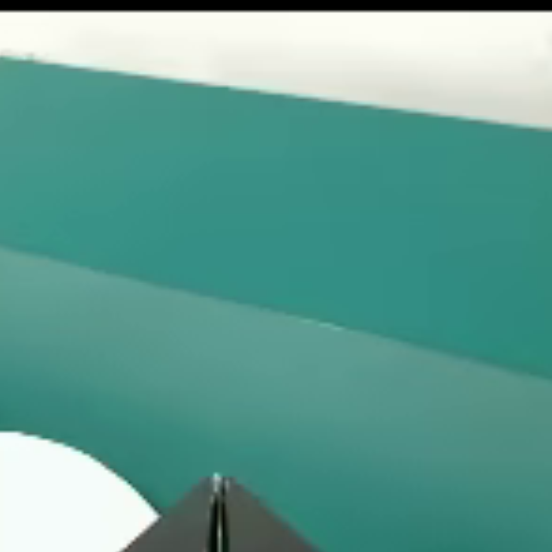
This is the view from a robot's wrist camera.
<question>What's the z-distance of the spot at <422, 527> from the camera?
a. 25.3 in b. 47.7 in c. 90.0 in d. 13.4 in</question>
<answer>a.</answer>
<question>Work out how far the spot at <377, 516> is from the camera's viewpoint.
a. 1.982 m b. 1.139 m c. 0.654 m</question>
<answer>c.</answer>
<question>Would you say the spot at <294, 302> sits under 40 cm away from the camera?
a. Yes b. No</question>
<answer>b.</answer>
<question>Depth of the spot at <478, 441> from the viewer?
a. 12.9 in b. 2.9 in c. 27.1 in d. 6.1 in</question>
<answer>c.</answer>
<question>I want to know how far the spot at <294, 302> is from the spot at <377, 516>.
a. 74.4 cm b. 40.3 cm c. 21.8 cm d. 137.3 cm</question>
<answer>c.</answer>
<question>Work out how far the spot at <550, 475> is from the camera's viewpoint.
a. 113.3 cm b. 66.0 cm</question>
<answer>b.</answer>
